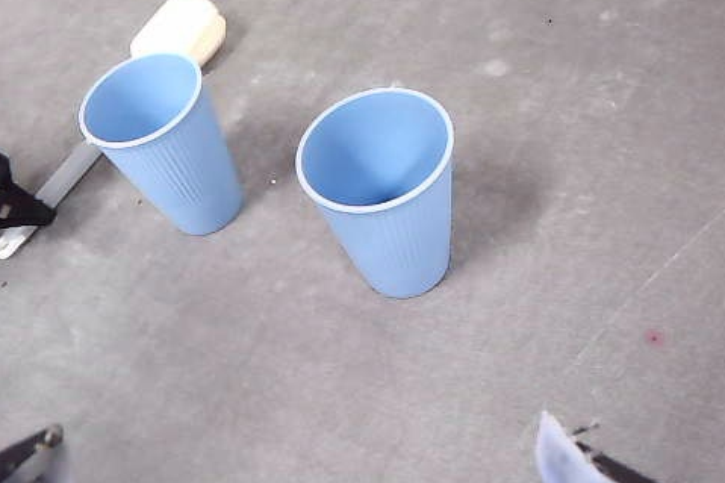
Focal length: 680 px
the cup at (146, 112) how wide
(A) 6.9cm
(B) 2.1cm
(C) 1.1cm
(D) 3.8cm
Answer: (A) 6.9cm
